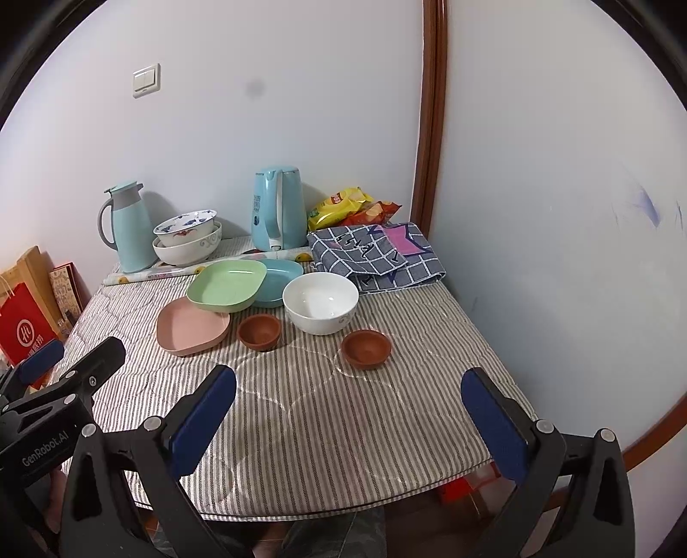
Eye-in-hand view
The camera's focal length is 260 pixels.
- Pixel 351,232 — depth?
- Looks like 586 millimetres.
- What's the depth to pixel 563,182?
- Pixel 563,182 sits about 307 millimetres away.
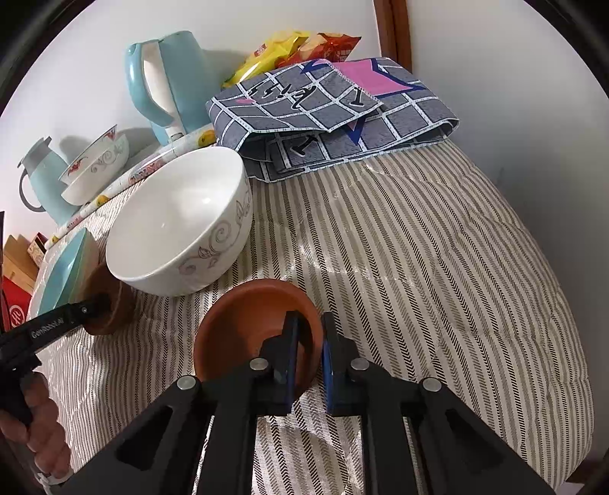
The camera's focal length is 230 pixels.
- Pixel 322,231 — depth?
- Looks like 171 millimetres.
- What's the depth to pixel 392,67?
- Pixel 392,67 sits about 218 millimetres away.
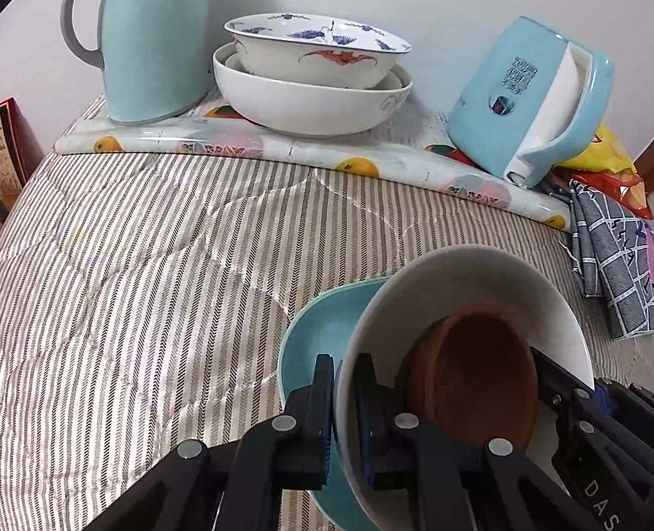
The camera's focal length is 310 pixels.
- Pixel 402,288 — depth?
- Looks like 110 millimetres.
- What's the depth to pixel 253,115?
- Pixel 253,115 sits about 228 millimetres away.
